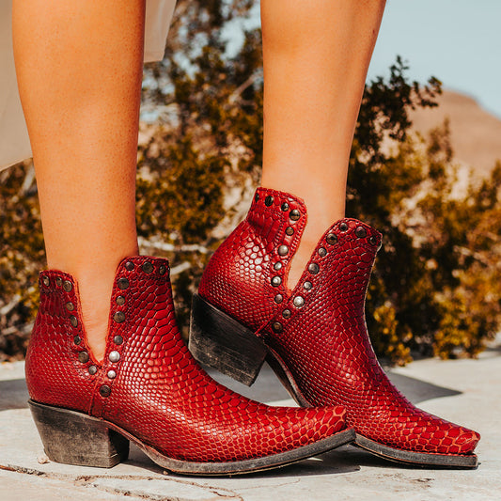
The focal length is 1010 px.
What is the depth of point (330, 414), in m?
0.866
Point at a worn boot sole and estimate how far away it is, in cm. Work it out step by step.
Location: (116, 440)
Edges: (39, 434), (352, 440)
Size in the image = sqrt((352 - 39)**2 + (440 - 434)**2) = 313 px
Real size ~ 27.4 cm
Depth = focal length * real size / size in the image = 1010 * 27.4 / 313 = 88.4 cm
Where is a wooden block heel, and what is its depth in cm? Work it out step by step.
Location: (78, 437)
Edges: (33, 418), (126, 458)
Size in the image = sqrt((126 - 33)**2 + (458 - 418)**2) = 101 px
Real size ~ 8.9 cm
Depth = focal length * real size / size in the image = 1010 * 8.9 / 101 = 89.0 cm
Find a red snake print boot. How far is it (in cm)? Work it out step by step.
Location: (153, 389)
Edges: (32, 336), (331, 448)
Size in the image = sqrt((331 - 32)**2 + (448 - 336)**2) = 319 px
Real size ~ 27.8 cm
Depth = focal length * real size / size in the image = 1010 * 27.8 / 319 = 88.0 cm
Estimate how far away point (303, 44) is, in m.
0.949
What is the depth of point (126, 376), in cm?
87.7
